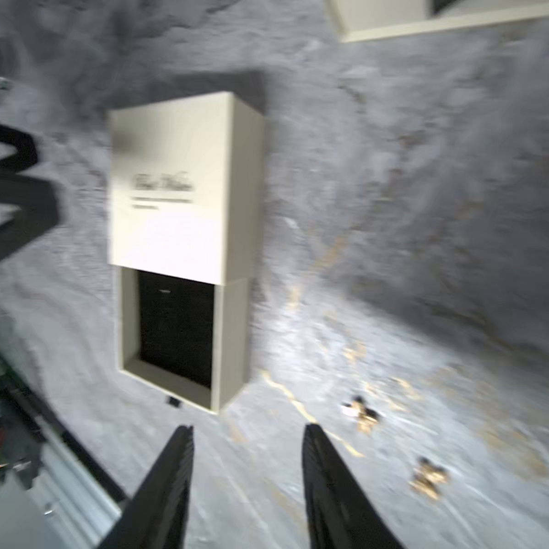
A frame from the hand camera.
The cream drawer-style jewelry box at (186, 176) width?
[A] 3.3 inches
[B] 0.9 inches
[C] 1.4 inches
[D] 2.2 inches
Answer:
[A]
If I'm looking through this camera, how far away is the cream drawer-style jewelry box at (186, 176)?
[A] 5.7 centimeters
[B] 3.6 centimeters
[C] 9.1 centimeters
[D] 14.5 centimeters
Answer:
[D]
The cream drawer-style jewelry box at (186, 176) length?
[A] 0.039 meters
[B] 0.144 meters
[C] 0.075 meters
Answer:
[B]
